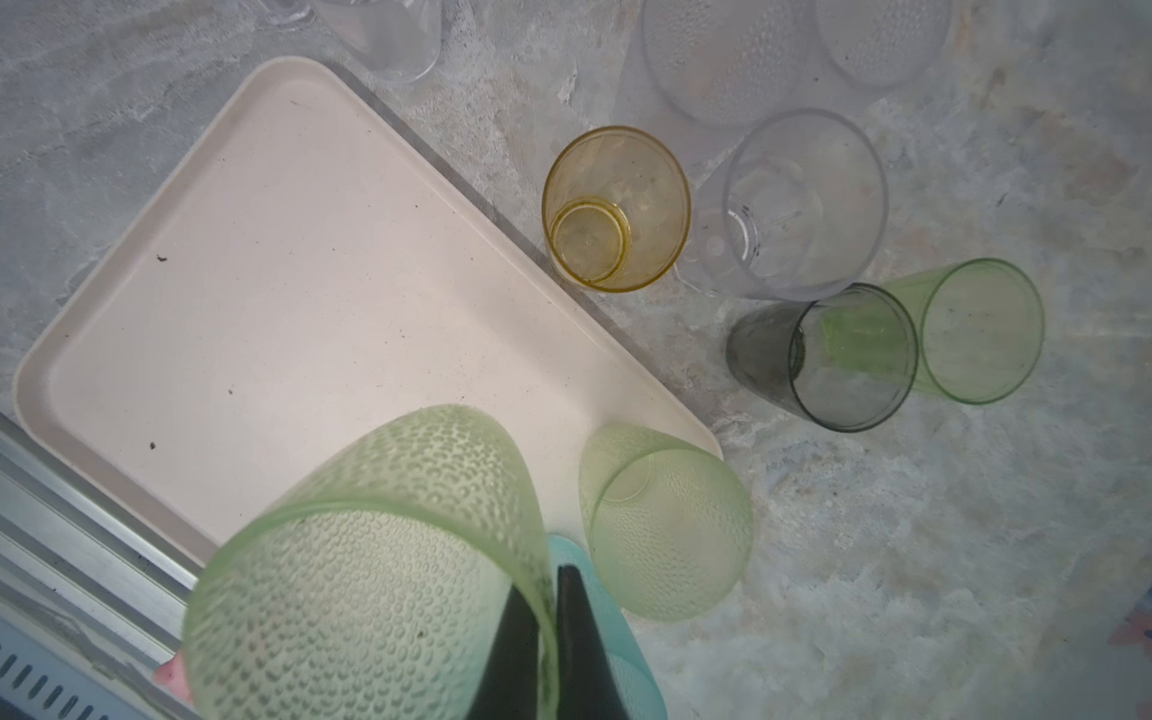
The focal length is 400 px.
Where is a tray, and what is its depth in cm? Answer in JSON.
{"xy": [281, 249], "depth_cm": 25.4}
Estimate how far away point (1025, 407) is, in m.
0.310
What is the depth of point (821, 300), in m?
0.217
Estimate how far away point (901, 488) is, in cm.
30.6
